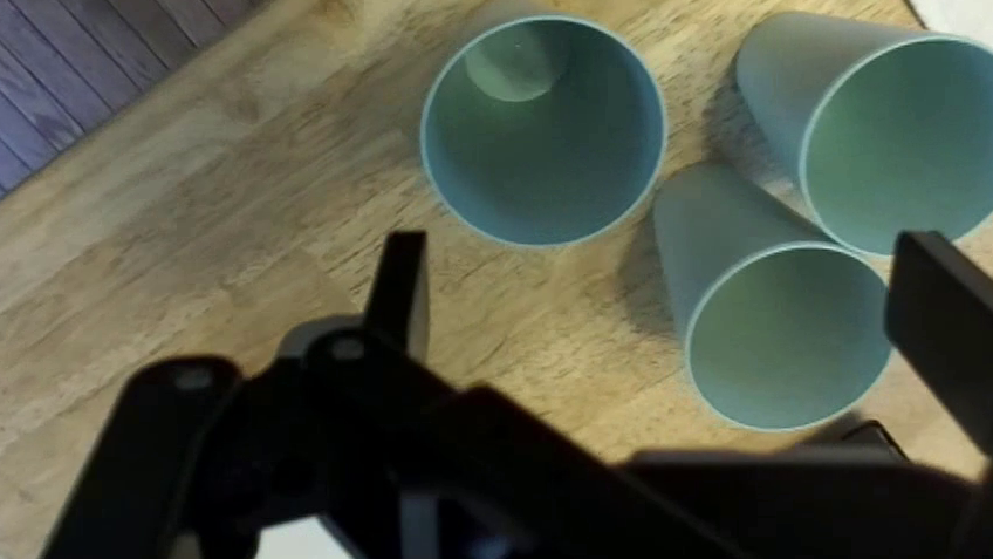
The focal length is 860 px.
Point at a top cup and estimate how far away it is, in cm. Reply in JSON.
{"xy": [888, 103], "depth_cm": 39.2}
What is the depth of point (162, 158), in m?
0.436
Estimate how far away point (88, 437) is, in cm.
49.4
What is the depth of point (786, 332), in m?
0.402
